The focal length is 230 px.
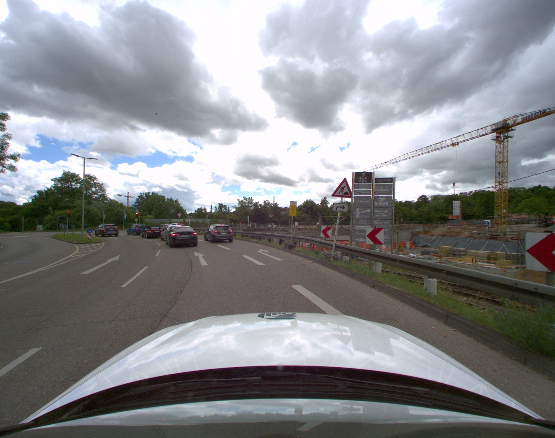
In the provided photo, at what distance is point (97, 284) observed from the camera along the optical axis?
6.17 metres

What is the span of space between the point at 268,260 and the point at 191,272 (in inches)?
127

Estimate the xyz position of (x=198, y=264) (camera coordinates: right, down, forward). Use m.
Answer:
(-3.04, 1.74, 8.88)

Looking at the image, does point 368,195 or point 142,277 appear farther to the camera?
point 368,195

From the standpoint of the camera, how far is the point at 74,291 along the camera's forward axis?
5.50 metres

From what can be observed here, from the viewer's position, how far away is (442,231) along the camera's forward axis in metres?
74.0

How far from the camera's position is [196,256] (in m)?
11.2

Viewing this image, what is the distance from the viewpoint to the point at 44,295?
519 cm

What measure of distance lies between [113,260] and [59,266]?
5.96ft

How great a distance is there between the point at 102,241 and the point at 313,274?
2317cm

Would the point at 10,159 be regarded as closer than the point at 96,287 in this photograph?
No

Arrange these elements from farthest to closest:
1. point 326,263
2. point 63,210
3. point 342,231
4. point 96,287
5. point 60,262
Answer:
point 342,231, point 63,210, point 60,262, point 326,263, point 96,287

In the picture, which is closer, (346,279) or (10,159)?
(346,279)

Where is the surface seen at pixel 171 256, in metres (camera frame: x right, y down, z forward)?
(-5.28, 1.85, 11.46)

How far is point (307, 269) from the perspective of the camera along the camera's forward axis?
24.7 ft

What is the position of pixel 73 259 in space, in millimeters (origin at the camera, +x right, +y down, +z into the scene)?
(-9616, 1891, 10772)

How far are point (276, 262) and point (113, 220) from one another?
58.2 metres

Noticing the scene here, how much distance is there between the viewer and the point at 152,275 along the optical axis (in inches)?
283

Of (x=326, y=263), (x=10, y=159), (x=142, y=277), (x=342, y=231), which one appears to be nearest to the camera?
(x=142, y=277)

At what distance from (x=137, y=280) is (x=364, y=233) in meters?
6.78

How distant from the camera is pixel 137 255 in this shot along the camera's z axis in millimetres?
11819

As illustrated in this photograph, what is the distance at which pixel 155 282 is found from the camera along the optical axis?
6252 millimetres

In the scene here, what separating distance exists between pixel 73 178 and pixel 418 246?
95307 millimetres
